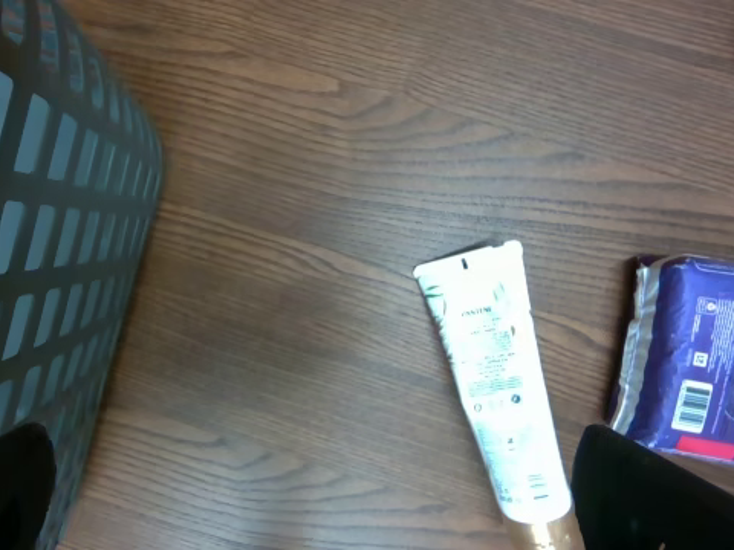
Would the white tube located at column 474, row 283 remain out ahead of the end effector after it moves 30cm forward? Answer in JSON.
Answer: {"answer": false}
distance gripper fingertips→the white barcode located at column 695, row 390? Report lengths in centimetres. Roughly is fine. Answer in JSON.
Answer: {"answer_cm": 34}
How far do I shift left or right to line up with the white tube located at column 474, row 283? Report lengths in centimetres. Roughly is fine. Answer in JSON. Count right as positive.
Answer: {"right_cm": 12}
